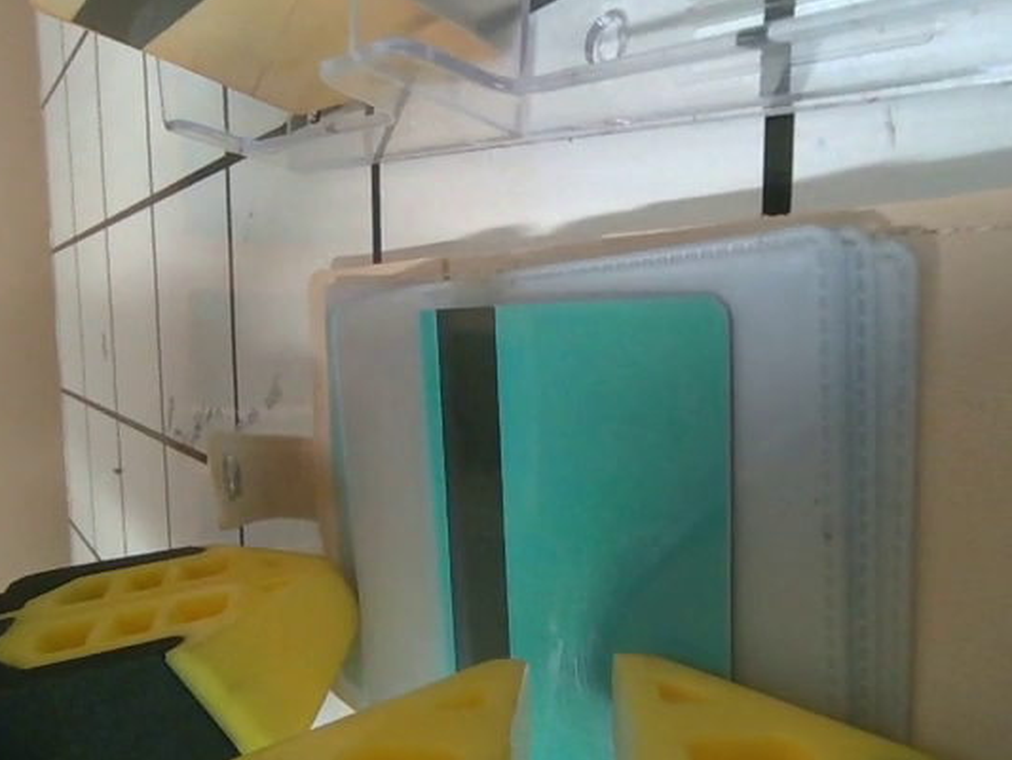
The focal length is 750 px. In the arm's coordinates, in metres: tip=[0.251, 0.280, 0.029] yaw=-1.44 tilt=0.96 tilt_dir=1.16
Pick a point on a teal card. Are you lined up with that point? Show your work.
Teal card: at (614, 468)
Going straight down, the gripper lands at: (673, 660)
Error right in the image ≈ 0.002 m
Error up in the image ≈ 0.028 m
Image right, in the arm's axes = (cos(yaw), sin(yaw)) = (cos(-1.44), sin(-1.44)) = (0.130, -0.991)
Image up, in the arm's axes = (-sin(yaw), cos(yaw)) = (0.991, 0.130)
Move = error right * image right + error up * image up = 0.002 * (0.130, -0.991) + 0.028 * (0.991, 0.130) = (0.028, 0.002) m
Target = tip + move = (0.251, 0.280) + (0.028, 0.002) = (0.279, 0.282) m
Length of the move = sqrt(0.028^2 + 0.002^2) = 0.028 m
Lined up (within 0.02 m)? 0.028 >= 0.02, so no
